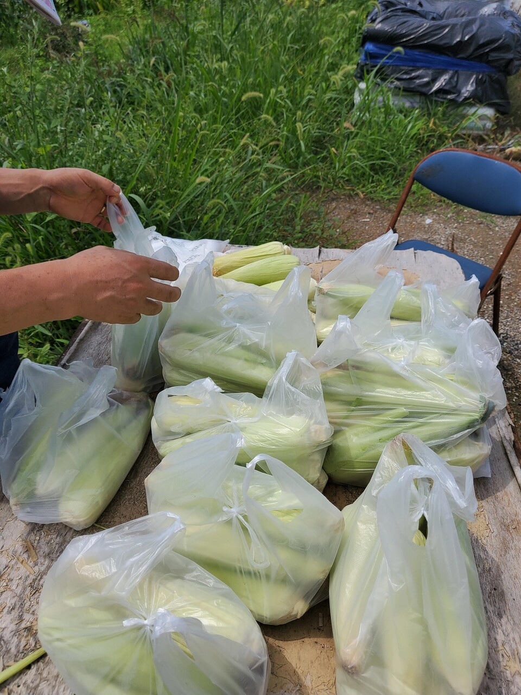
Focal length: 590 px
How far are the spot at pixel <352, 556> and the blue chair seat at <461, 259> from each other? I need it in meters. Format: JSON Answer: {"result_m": 1.28}
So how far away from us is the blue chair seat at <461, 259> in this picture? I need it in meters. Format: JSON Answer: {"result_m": 1.89}
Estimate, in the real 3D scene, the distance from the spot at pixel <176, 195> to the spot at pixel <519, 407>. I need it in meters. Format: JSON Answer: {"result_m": 1.32}
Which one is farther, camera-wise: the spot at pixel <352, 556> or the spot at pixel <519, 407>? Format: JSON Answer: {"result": "spot at pixel <519, 407>"}
